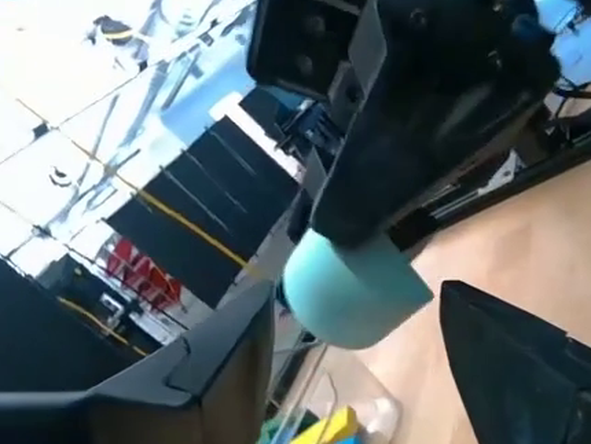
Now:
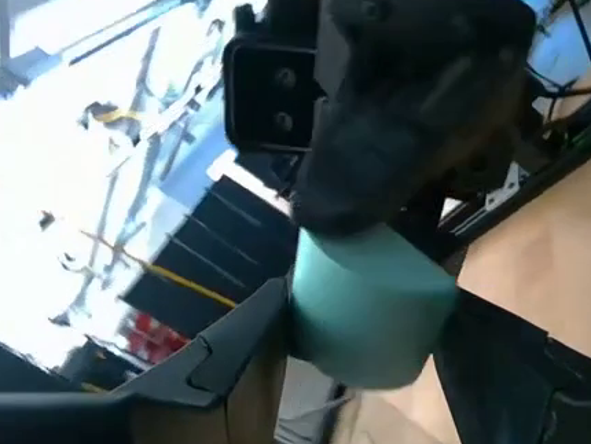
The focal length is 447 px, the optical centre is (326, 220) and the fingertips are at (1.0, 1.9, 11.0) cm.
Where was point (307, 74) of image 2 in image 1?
[338, 34]
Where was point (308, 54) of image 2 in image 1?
[344, 11]
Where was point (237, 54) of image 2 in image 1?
out of view
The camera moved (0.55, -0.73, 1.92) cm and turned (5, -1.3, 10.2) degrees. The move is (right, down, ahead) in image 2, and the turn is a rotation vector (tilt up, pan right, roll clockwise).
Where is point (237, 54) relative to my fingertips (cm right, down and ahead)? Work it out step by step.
In image 1: out of view, so can't triangulate
Depth by eye ≈ 17.5 cm
Right of the camera = (x - centre x) * depth / focal length = (237 - 326) * 17.5 / 447 = -3.5 cm
Down from the camera = (y - centre y) * depth / focal length = (54 - 220) * 17.5 / 447 = -6.5 cm
Offset = (right, down, depth) - fingertips = (-3.5, -6.5, 17.5) - (1.0, 1.9, 11.0) = (-4.5, -8.4, 6.5) cm
Would the fingertips close on that exact spot? no
